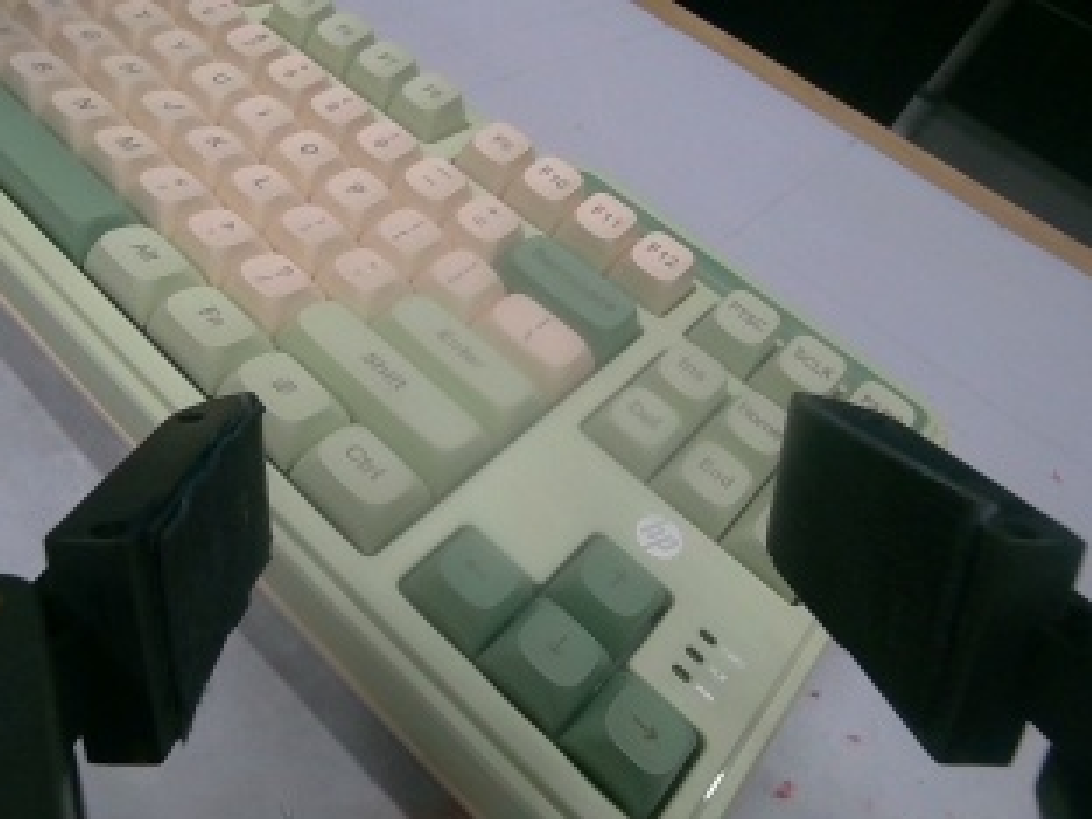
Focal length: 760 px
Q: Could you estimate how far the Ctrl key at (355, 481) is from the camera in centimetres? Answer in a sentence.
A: Seen from the camera, the Ctrl key at (355, 481) lies at a depth of 14.1 cm.
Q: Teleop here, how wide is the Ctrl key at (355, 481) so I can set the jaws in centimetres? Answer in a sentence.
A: In reality, the Ctrl key at (355, 481) is 2.2 cm wide.
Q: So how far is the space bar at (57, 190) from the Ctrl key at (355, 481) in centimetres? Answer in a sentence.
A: The straight-line distance between the space bar at (57, 190) and the Ctrl key at (355, 481) is 10.0 cm.
